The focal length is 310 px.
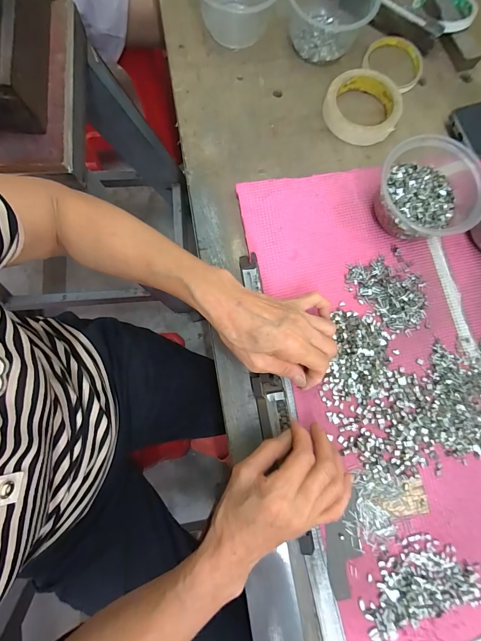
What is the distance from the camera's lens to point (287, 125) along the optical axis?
41.4cm

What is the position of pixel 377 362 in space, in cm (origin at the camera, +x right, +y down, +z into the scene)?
(15.1, 4.5, 34.0)

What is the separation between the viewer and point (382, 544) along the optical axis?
0.321 metres

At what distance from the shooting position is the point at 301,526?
253 mm

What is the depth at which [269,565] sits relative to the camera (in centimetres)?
31.2

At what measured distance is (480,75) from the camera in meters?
0.443

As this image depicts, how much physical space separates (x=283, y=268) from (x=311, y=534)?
28.4cm

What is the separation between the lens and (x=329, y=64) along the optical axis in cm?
42.6

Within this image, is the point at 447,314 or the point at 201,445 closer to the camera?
the point at 447,314

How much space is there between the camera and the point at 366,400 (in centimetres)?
34.1

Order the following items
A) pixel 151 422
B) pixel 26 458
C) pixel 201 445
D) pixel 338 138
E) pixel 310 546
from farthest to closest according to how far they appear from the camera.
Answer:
pixel 201 445 → pixel 151 422 → pixel 338 138 → pixel 310 546 → pixel 26 458

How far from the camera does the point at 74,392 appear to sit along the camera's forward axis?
1.212ft

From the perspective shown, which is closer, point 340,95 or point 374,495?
point 374,495

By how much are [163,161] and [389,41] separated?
623 mm

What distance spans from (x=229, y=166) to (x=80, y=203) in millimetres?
191

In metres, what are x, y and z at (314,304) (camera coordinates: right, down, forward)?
(0.077, -0.017, 0.320)

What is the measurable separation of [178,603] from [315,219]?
404mm

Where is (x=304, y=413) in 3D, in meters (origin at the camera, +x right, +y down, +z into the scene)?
(0.071, 0.101, 0.340)

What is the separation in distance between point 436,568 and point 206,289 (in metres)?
0.363

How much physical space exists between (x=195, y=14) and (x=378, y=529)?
0.679 m

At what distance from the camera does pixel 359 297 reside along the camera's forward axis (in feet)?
1.193

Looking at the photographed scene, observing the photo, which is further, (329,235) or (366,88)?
(366,88)

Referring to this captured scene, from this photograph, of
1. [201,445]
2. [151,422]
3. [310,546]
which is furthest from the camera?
[201,445]
